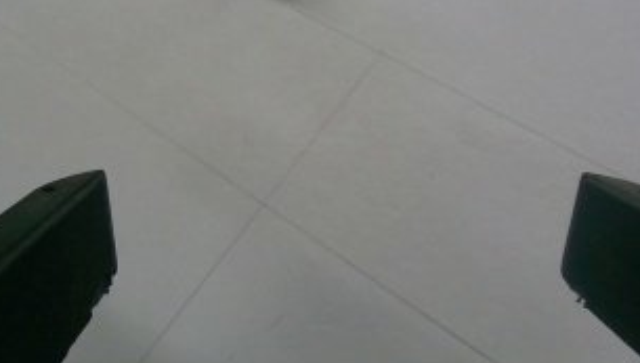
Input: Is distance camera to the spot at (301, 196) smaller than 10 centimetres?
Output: Nope
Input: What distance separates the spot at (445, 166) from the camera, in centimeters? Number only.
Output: 19.8
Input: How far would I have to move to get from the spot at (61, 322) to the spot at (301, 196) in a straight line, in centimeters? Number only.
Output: 12.9
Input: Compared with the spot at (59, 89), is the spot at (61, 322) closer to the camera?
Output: Yep
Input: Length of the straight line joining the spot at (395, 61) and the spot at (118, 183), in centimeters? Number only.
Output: 13.9
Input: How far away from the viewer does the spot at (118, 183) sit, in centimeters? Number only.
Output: 19.8
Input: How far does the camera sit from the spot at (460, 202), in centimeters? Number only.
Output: 19.2
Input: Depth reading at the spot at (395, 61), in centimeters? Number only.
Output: 21.7
